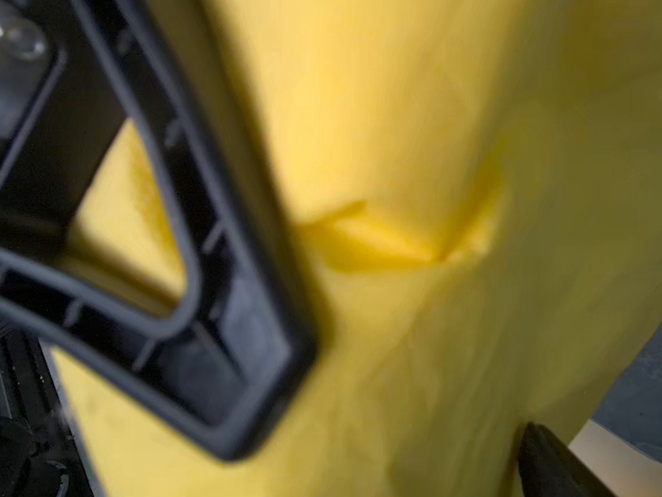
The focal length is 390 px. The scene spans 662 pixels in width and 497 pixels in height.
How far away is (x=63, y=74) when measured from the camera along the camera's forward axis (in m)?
0.062

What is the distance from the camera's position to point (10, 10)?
0.059 meters

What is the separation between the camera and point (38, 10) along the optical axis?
5.9 centimetres

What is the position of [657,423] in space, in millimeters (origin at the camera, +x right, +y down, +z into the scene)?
(379, 190, 426)

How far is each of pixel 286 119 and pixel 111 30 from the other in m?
0.027

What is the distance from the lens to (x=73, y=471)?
0.557 metres

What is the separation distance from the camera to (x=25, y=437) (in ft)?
1.650

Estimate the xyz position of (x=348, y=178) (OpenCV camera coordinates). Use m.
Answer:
(0.002, -0.008, 0.045)

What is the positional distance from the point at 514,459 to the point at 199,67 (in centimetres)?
9.7

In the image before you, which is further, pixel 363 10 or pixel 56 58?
pixel 56 58

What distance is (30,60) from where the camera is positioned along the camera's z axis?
0.062 metres

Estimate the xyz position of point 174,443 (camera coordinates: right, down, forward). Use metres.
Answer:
(-0.020, 0.023, 0.054)

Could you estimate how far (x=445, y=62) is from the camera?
0.042 m

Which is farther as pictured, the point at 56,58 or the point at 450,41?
the point at 56,58

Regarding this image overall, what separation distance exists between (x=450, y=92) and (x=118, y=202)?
0.145ft

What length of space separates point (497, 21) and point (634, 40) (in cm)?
3.9

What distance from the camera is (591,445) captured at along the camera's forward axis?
222 mm

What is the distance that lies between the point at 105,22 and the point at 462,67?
1.83 inches

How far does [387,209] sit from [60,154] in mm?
54

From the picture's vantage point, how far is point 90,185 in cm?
7.0
